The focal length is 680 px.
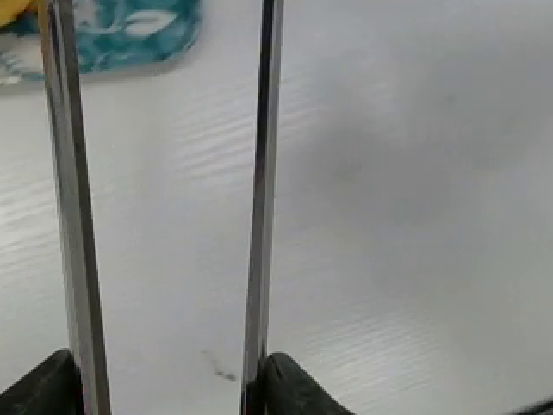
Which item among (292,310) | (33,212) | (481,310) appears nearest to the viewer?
(33,212)

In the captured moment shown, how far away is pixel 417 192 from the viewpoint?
0.365 m

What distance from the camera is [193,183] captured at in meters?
0.339

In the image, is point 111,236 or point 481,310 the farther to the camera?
point 481,310

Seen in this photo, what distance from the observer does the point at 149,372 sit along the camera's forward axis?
1.067 ft

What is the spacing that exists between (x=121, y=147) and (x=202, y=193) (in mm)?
46

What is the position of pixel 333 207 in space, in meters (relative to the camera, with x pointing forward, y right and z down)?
(0.354, 0.028, 0.001)

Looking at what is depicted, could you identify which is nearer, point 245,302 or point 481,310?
point 245,302

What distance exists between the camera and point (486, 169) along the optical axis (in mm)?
374

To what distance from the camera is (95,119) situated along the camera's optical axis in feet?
1.088

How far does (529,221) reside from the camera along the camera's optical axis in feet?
1.235

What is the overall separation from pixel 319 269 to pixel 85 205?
0.122m

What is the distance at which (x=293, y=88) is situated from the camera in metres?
0.355

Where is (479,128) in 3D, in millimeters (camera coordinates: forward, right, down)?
(375, 106, -40)

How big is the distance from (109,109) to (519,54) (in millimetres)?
218

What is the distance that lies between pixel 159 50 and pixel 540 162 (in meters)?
0.209

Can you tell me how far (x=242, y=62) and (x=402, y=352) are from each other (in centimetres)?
17.0

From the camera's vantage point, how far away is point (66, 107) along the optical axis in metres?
0.329

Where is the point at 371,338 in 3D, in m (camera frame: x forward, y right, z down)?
(0.352, 0.049, 0.068)

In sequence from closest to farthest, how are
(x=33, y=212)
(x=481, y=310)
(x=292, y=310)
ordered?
(x=33, y=212)
(x=292, y=310)
(x=481, y=310)

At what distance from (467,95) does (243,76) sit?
0.391 feet

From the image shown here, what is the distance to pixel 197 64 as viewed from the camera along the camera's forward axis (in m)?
0.346
